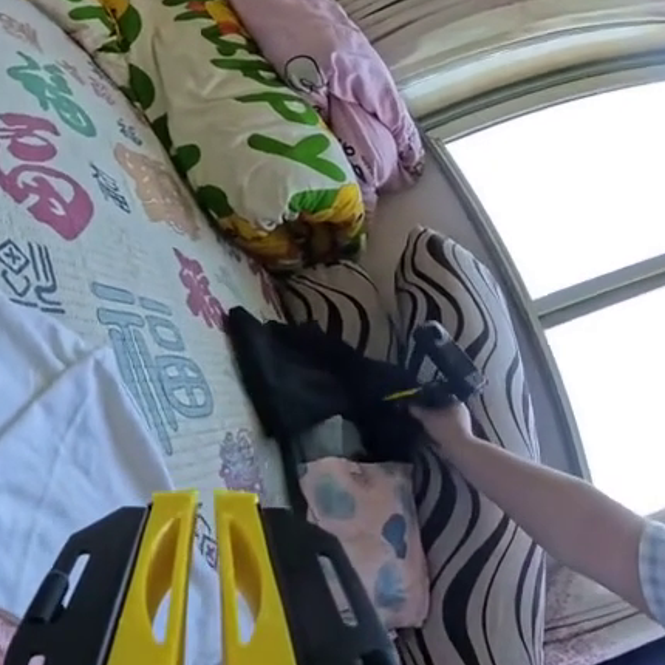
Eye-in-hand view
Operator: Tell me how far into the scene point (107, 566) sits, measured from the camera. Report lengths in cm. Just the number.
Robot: 7
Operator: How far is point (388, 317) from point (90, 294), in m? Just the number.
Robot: 0.88
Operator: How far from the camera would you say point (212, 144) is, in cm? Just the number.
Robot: 92
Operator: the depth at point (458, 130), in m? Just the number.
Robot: 1.87
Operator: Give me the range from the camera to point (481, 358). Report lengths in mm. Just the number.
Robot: 953
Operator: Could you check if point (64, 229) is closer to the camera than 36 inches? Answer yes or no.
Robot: yes
